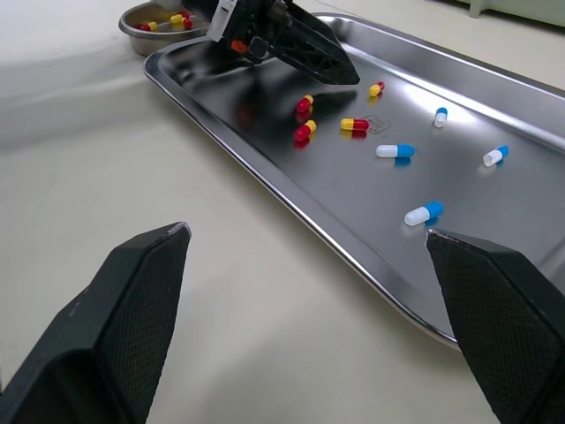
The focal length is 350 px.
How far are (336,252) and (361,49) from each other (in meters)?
0.259

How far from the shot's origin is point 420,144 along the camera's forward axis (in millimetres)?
223

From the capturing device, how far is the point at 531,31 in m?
0.385

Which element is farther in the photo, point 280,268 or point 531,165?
point 531,165

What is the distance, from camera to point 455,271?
0.287 ft

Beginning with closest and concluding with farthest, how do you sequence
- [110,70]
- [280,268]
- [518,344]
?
[518,344], [280,268], [110,70]

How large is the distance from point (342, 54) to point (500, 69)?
118 millimetres

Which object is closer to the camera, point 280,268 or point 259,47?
point 280,268

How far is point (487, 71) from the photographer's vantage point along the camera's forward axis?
0.253 metres

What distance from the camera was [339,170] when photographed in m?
0.200

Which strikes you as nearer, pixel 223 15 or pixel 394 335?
pixel 394 335

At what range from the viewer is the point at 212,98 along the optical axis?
259 mm

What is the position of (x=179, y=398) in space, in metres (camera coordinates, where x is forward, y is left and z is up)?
(0.112, 0.033, -0.060)

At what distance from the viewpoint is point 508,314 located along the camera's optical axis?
0.068 metres

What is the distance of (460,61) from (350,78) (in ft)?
0.287

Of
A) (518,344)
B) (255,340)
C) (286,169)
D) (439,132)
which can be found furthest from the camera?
(439,132)

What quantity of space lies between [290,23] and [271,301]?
0.200 m

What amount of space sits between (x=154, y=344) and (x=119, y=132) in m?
0.192

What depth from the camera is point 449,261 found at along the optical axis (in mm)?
91

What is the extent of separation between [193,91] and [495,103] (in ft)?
0.748

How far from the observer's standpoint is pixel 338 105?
0.840ft

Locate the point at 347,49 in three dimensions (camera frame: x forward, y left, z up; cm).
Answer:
(33.1, -6.4, 16.1)

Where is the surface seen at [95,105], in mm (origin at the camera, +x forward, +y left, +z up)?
(252, 137, 81)
